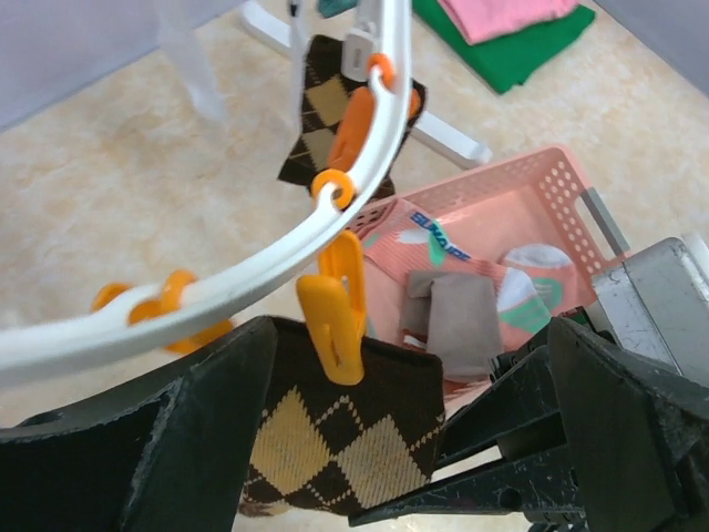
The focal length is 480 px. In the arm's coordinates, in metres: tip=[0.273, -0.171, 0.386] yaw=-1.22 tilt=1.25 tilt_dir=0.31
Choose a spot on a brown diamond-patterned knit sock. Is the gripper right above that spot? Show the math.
Brown diamond-patterned knit sock: at (347, 440)
Where the gripper would land: (398, 347)
Gap right in the image ≈ -0.017 m
Gap up in the image ≈ -0.032 m
Image right, in the arm's axes = (cos(yaw), sin(yaw)) = (cos(-1.22), sin(-1.22)) = (0.344, -0.939)
Image up, in the arm's axes = (-sin(yaw), cos(yaw)) = (0.939, 0.344)
Move = gap right × image right + gap up × image up = -0.017 × (0.344, -0.939) + (-0.032) × (0.939, 0.344) = (-0.036, 0.005) m
New position = tip + move = (0.273, -0.171) + (-0.036, 0.005) = (0.237, -0.166) m
Length of the move = √((-0.036)² + 0.005²) = 0.036 m
Lined up (within 0.02 m)? 0.036 ≥ 0.02, so no
